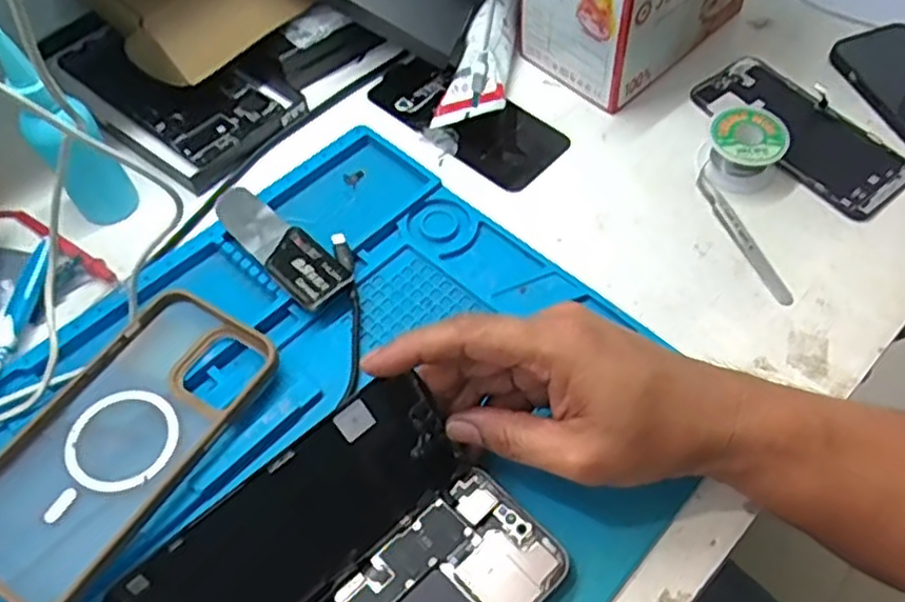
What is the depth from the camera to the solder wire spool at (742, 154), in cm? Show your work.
Opposite edges: (746, 105), (746, 193)
Actual span parallel to the image plane ≈ 6.1 cm
Apparent span = 193 - 105 = 88 px
Focal length ≈ 720 px
Depth = focal length × actual span / apparent span = 720 × 6.1 / 88 = 49.9 cm
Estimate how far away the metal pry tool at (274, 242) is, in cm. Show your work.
Opposite edges: (223, 192), (335, 297)
Actual span parallel to the image plane ≈ 9.3 cm
Apparent span = √((335 - 223)² + (297 - 192)²) = 154 px
Depth = focal length × actual span / apparent span = 720 × 9.3 / 154 = 43.5 cm
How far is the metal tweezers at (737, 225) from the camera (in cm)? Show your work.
Opposite edges: (698, 168), (787, 307)
Actual span parallel to the image plane ≈ 10.8 cm
Apparent span = √((787 - 698)² + (307 - 168)²) = 165 px
Depth = focal length × actual span / apparent span = 720 × 10.8 / 165 = 47.1 cm
